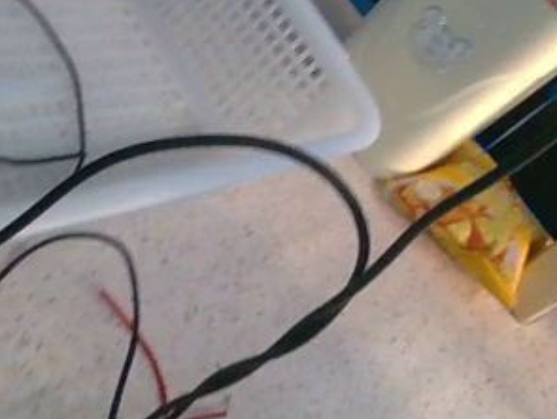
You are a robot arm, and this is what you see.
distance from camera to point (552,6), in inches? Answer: 18.8 in
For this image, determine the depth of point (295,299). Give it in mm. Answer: 484 mm
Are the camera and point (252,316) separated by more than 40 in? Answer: No
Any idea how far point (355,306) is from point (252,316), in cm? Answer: 9.0 cm
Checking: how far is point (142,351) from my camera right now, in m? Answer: 0.397 m
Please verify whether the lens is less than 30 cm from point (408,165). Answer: No
